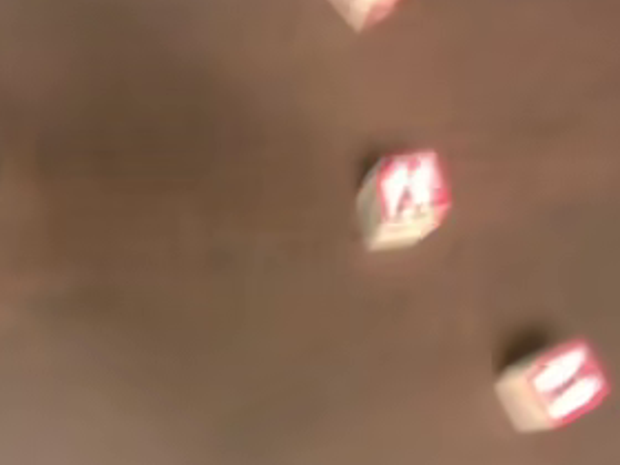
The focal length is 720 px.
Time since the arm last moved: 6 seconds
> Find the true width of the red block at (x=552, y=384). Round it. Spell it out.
Five centimetres.
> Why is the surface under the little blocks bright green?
It isn't green; the surface is brown.
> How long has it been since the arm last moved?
6 seconds
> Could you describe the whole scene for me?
A few small cube-like blocks sit spread out on a plain brown surface, with pale sides and red-edged faces that look bright white inside. One of them is cut off by the top edge of the picture, and the left side is mostly empty. The whole image is quite blurry.
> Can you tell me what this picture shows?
It's a blurry view of a few small, pale blocks with red and white faces on a brown surface.
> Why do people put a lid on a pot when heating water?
A lid keeps the heat in, so the water boils faster.
